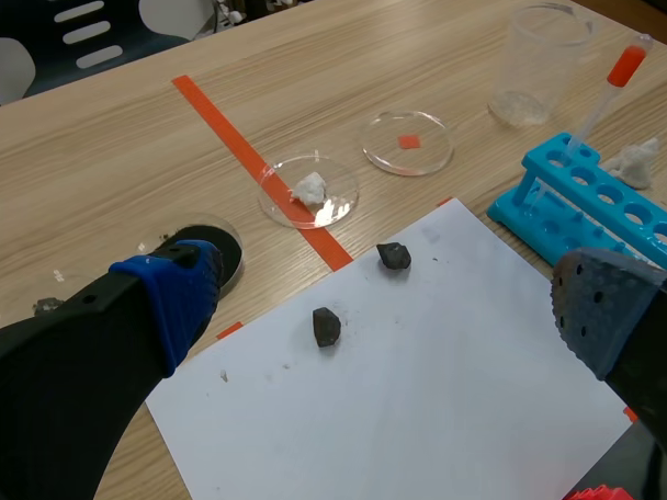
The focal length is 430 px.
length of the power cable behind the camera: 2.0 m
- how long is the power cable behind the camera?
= 2.0 m
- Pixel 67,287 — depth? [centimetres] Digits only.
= 33.5
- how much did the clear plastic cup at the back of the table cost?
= can't tell from the photo
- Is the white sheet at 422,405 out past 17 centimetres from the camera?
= yep
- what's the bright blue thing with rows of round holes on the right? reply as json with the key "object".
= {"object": "test tube rack"}
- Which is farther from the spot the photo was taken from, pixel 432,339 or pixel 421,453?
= pixel 432,339
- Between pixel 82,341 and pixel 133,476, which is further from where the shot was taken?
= pixel 133,476
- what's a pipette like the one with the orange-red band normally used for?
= it's used to suck up and transfer small amounts of liquid.
